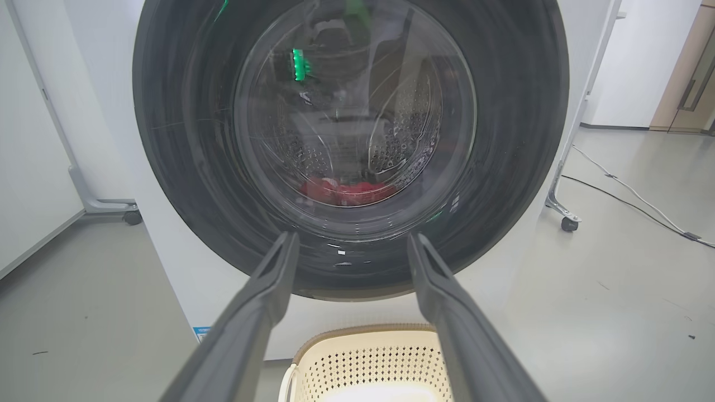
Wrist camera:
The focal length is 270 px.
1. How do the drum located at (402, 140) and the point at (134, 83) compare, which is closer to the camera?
The closer one is the point at (134, 83).
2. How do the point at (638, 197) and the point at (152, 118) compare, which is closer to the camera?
The closer one is the point at (152, 118).
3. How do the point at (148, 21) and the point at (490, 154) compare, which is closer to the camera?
The closer one is the point at (148, 21).
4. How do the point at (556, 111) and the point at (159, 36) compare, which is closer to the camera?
The closer one is the point at (159, 36).
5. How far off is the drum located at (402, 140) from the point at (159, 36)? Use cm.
Around 29.2 cm.
